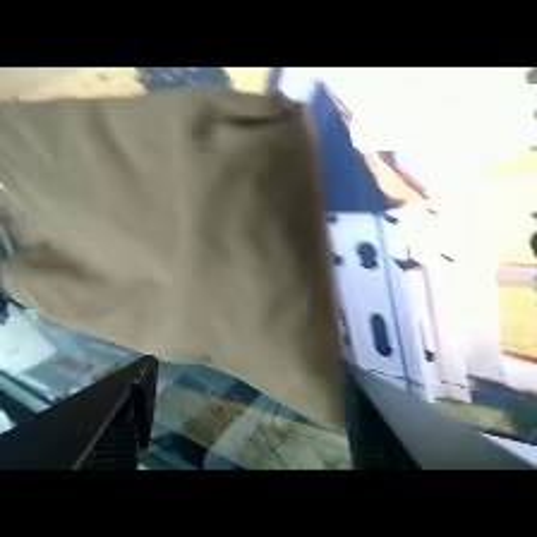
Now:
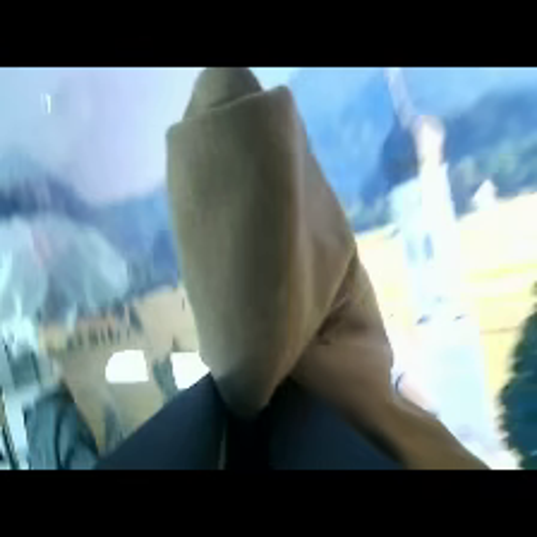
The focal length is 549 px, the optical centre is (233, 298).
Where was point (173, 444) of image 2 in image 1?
on the gripper
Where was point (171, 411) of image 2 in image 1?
on the gripper
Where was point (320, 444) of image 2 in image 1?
on the gripper
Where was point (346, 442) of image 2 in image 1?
on the gripper
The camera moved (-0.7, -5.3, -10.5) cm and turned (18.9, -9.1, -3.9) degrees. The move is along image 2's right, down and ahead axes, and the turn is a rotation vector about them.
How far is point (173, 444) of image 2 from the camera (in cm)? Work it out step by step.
In image 1: it moves with the camera, so can't triangulate
Estimated depth ~ 10.7 cm
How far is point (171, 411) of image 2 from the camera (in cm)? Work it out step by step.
In image 1: it moves with the camera, so can't triangulate
Estimated depth ~ 12.3 cm
